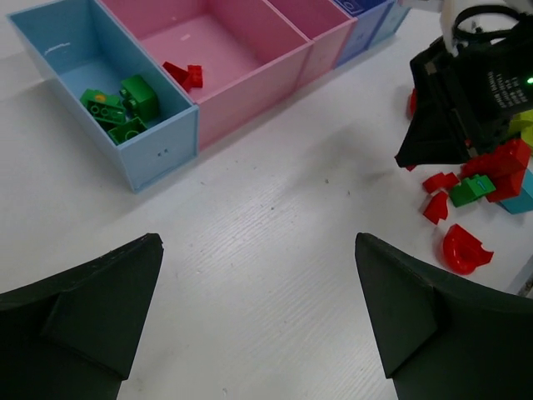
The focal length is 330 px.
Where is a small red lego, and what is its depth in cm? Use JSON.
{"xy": [195, 70], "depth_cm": 36.5}
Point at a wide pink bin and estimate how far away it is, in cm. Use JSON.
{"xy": [251, 52], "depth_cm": 40.4}
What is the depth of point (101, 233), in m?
0.28
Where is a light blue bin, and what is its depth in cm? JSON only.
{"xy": [80, 50], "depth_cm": 33.6}
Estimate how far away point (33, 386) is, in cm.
7.3
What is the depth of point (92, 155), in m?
0.31
